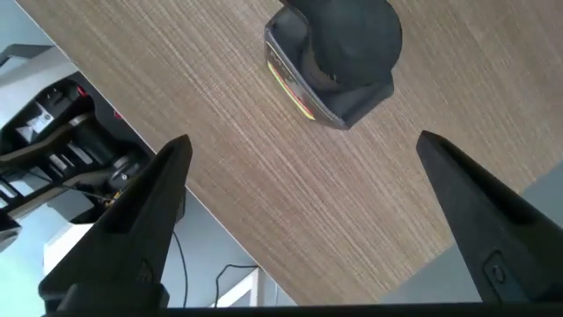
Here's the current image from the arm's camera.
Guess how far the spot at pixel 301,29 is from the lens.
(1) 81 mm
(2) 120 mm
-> 2
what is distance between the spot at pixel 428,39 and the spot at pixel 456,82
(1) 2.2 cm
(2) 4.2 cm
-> 2
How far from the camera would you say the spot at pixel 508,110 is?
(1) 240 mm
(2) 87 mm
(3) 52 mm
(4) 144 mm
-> 1
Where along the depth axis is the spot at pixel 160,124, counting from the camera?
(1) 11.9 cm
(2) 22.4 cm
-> 2
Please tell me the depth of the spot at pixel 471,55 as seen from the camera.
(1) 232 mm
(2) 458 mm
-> 1
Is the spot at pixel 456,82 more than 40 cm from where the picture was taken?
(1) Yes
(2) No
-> 2
